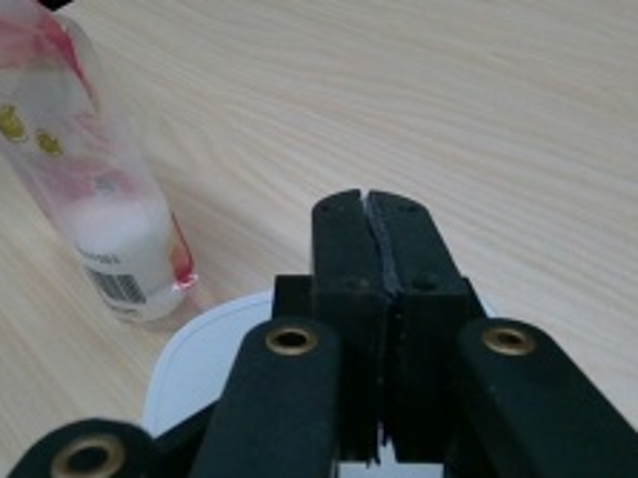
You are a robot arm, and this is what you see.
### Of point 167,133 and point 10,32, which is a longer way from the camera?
point 167,133

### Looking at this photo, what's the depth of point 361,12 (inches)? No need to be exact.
~18 in

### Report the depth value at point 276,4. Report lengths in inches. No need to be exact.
~19 in

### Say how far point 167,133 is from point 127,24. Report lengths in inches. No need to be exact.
~7 in

